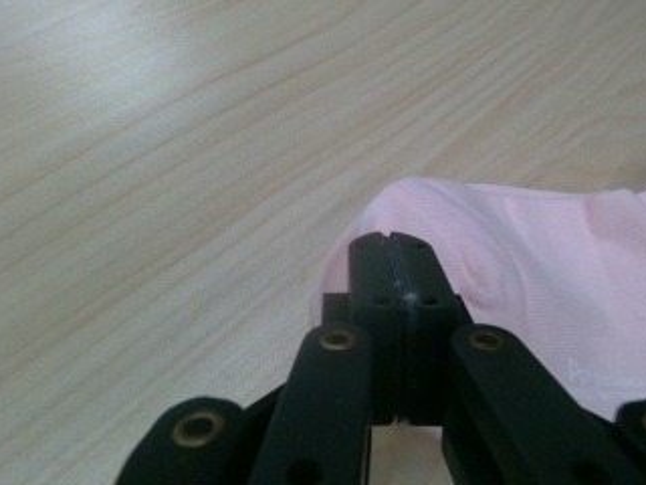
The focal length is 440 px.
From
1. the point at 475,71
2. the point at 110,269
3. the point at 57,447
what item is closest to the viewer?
the point at 57,447

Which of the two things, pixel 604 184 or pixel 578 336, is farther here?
pixel 604 184

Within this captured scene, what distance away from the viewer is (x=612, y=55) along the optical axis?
199mm

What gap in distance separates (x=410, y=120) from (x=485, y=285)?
3.12 inches

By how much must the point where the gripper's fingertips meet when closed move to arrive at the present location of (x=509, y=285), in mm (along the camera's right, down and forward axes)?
(36, 5, 5)

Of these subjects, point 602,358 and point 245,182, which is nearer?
point 602,358

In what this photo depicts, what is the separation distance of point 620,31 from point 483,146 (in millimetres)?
118

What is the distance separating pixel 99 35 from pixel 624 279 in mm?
206

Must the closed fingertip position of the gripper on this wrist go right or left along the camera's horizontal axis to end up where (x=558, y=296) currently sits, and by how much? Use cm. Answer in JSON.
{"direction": "right", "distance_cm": 5.1}

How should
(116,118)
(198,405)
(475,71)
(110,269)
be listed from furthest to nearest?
(475,71) → (116,118) → (110,269) → (198,405)

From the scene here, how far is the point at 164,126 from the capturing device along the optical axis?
157 mm

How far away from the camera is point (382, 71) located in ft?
0.589

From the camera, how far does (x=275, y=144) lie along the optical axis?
0.516ft

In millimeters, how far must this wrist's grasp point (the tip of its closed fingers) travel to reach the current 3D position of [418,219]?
27

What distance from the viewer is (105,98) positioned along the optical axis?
16.0cm

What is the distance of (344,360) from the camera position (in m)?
0.067

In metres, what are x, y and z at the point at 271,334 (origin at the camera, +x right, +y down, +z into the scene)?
(-0.015, 0.026, 0.126)

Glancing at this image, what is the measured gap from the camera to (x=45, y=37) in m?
0.171

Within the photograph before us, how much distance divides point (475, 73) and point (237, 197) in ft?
0.382

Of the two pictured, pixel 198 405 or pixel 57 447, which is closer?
pixel 198 405

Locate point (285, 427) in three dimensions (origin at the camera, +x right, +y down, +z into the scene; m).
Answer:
(-0.005, 0.023, 0.055)

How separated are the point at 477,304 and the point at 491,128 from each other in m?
0.087

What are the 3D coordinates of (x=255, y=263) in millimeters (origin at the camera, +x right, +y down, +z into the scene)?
(-21, 7, 136)

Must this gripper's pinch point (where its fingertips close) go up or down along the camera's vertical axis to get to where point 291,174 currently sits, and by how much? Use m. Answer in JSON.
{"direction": "up", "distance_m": 0.030}

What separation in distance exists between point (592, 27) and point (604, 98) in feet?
0.163

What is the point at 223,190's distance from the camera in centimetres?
14.7

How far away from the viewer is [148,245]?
0.136 meters
